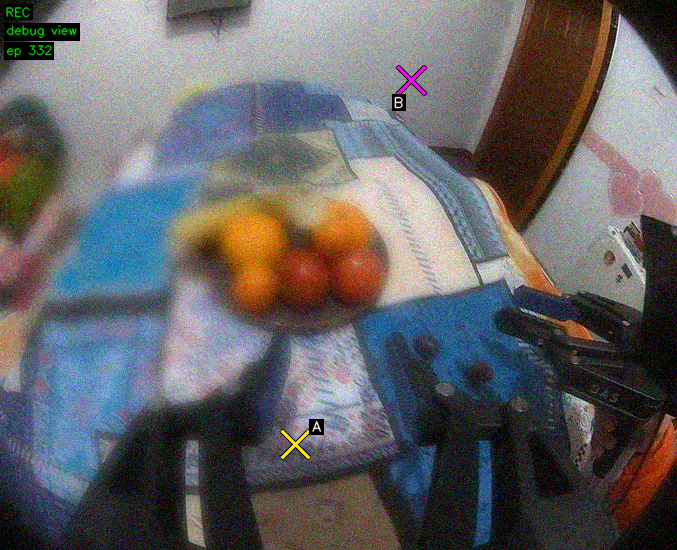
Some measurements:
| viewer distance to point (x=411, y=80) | 130.5 centimeters |
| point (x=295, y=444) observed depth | 14.3 centimeters |
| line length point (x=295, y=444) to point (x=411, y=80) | 186.2 centimeters |
